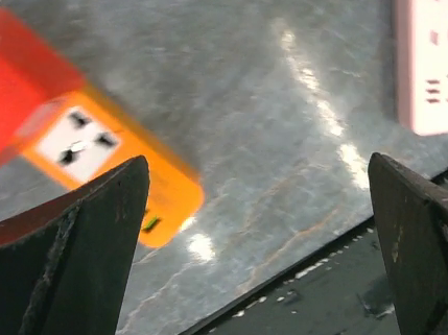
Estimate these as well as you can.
To approach the orange power strip located at column 91, row 138, should a gripper at the image's centre head right or left in the picture? left
If this photo were flipped upside down, would the pink power strip located at column 434, row 5 appear above the orange power strip located at column 91, row 138? no
Suppose you trimmed away the left half of the picture. Would most of the pink power strip located at column 434, row 5 remain? yes
Sliding the pink power strip located at column 434, row 5 toward the orange power strip located at column 91, row 138? Push it right or left, as the camera sees it? left
